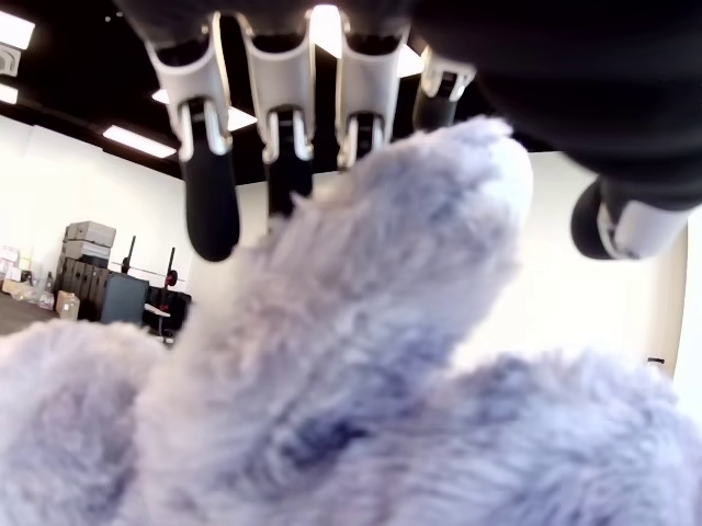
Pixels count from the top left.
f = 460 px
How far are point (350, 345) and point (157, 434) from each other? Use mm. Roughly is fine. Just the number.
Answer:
32
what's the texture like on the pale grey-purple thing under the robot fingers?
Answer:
soft, shaggy fur
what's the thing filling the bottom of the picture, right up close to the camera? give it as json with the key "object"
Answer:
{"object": "fluffy plush toy"}
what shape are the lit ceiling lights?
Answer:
they're flat rectangular panels.
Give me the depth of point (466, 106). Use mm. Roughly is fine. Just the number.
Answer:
3681
